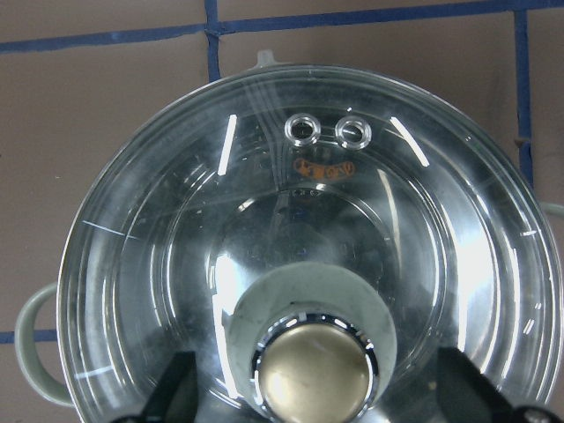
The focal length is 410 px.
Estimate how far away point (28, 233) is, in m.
0.334
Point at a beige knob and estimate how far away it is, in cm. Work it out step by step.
Pixel: (314, 374)
Edges: (259, 373), (371, 373)
Size in the image = 371 − 259 = 112 px
Physical size ≈ 3.8 cm
Distance = focal length × physical size ÷ size in the image = 410 × 3.8 ÷ 112 = 13.9 cm
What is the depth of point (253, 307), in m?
0.161
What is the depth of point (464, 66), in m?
0.317
